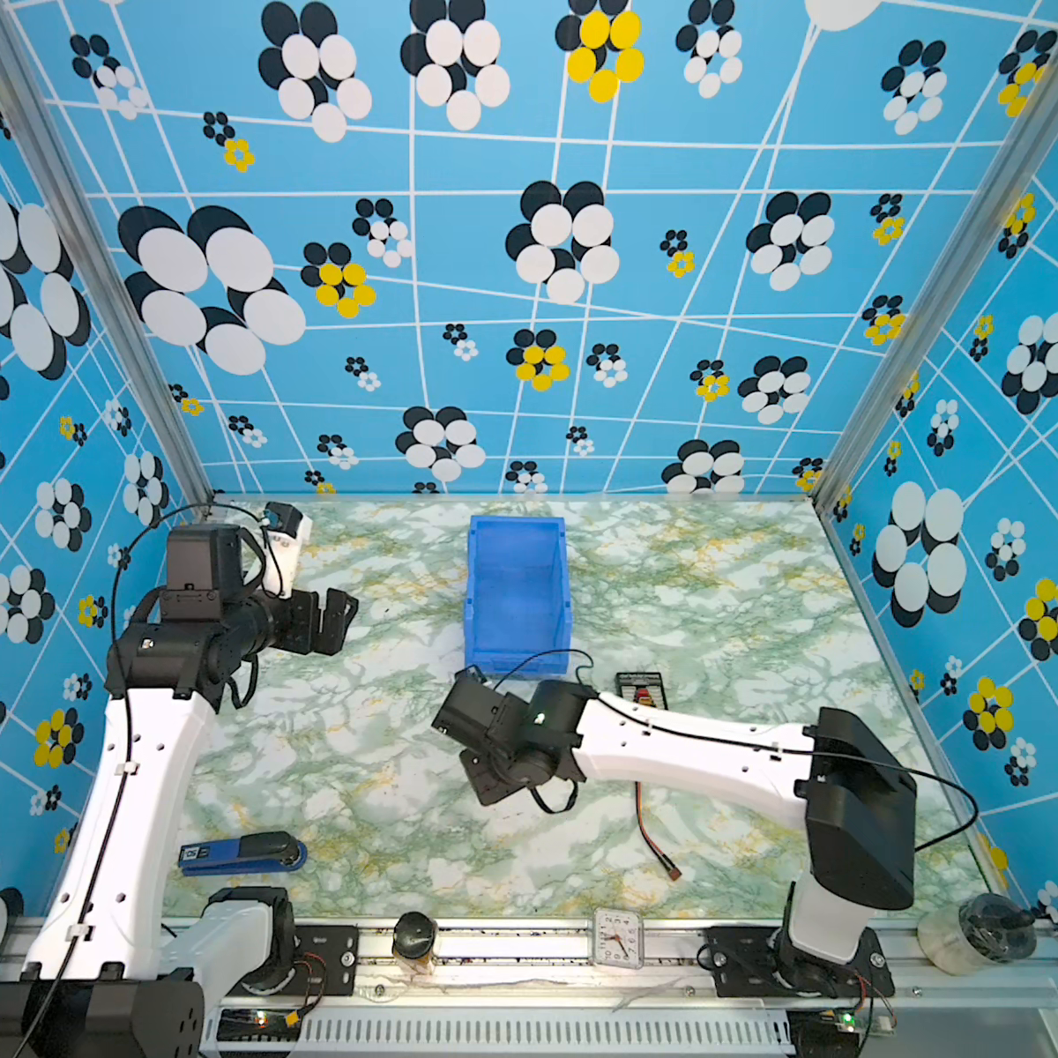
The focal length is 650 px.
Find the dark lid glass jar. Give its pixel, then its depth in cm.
(414, 934), 67.8 cm
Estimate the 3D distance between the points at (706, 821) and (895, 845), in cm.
43.2
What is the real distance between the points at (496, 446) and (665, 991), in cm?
85.0
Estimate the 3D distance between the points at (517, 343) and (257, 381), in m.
0.43
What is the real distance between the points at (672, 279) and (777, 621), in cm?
55.7
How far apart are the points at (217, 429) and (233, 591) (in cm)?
67.8
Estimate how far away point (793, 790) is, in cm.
45.1
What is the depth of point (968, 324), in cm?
90.0
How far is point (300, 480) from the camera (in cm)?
124.0
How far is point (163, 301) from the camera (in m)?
0.96
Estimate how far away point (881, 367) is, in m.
1.04
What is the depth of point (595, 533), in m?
1.17
